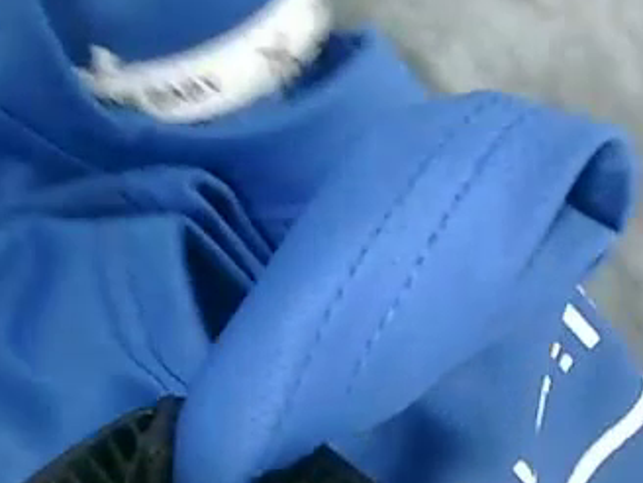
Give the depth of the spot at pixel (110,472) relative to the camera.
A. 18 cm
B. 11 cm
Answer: B
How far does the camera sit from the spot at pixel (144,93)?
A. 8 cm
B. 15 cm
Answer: B
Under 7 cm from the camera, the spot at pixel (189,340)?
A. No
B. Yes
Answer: A
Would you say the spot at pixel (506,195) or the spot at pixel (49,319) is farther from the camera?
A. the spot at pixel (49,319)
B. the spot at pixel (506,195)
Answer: A
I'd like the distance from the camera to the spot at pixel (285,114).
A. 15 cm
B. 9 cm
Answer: A
